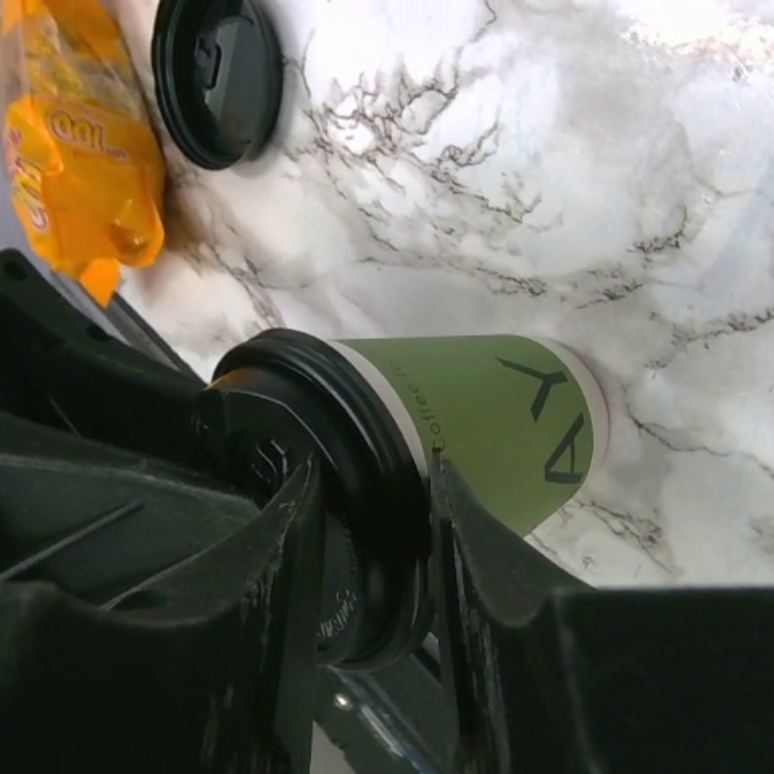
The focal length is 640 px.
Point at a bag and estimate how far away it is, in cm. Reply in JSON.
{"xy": [78, 141], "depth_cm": 34.8}
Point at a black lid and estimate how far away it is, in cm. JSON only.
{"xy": [215, 47], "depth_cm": 32.3}
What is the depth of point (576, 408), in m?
0.207
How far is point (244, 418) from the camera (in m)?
0.158
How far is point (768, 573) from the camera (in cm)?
19.4
